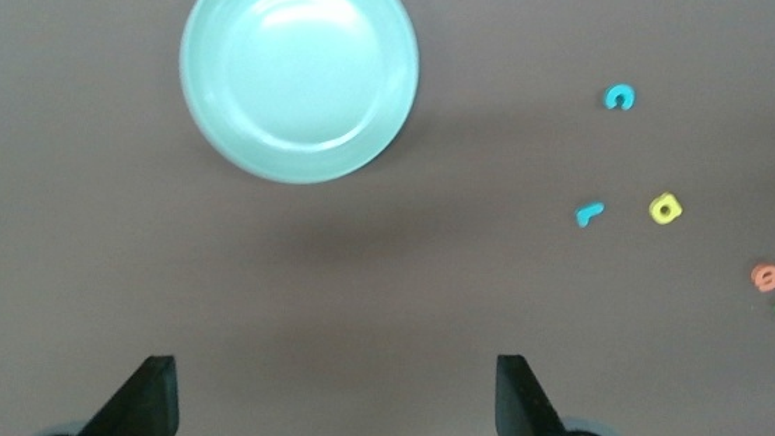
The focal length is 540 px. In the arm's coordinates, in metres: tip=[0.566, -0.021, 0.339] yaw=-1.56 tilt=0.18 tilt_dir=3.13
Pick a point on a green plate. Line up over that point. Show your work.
Green plate: at (301, 48)
Spot straight below the gripper: (361, 135)
Error right in the picture ≈ -0.050 m
Error up in the picture ≈ 0.077 m
Picture right, in the arm's axes = (cos(yaw), sin(yaw)) = (cos(-1.56), sin(-1.56)) = (0.011, -1.000)
Picture up, in the arm's axes = (-sin(yaw), cos(yaw)) = (1.000, 0.011)
Move = error right * picture right + error up * picture up = -0.050 * (0.011, -1.000) + 0.077 * (1.000, 0.011) = (0.076, 0.051) m
Goal = tip + move = (0.566, -0.021) + (0.076, 0.051) = (0.642, 0.030) m
Distance to move = sqrt(0.076^2 + 0.051^2) = 0.092 m
Lined up before the move (within 0.02 m)? 0.092 >= 0.02, so no
